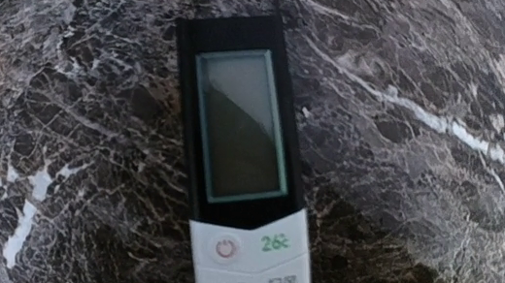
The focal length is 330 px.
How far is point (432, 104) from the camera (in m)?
0.109
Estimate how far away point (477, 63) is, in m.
0.113
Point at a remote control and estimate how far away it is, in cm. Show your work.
Position in the image: (249, 224)
Edges: (188, 193), (301, 185)
Span in pixels = √((301 - 188)² + (193 - 185)²) = 113 px
Physical span ≈ 2.7 cm
Distance from the camera = focal length · physical span / span in pixels = 330 · 2.7 / 113 = 7.9 cm
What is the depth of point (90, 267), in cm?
9.7
